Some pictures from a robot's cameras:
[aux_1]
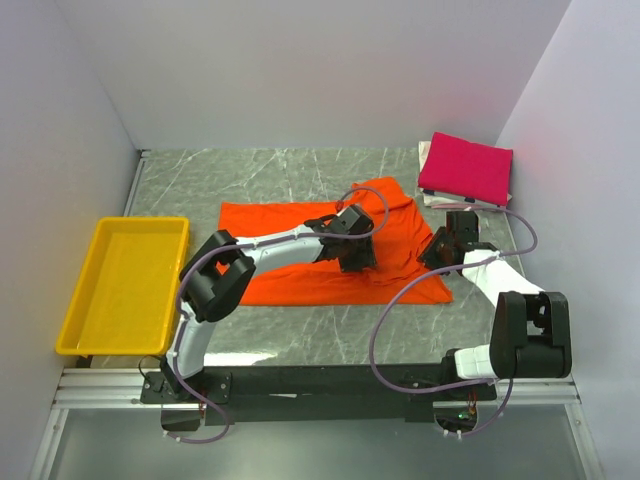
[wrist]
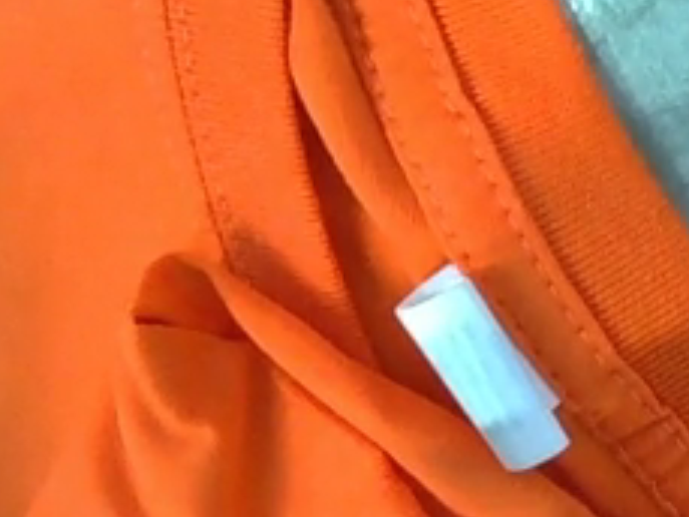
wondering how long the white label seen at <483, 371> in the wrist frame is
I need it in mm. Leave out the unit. 28
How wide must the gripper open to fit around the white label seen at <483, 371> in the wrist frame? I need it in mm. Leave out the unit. 10
